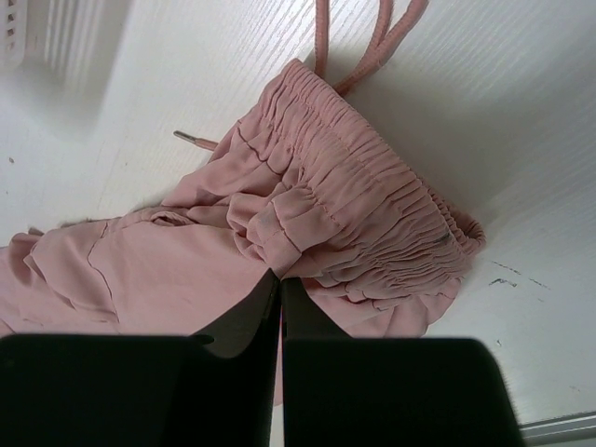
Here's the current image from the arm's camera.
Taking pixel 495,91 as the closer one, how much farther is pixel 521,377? 3.6 inches
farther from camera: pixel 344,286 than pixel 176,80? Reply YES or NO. NO
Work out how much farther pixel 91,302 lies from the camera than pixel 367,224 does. 7.8 inches
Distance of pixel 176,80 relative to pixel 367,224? 6.3 inches
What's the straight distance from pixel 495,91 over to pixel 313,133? 3.5 inches
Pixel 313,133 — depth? 6.3 inches
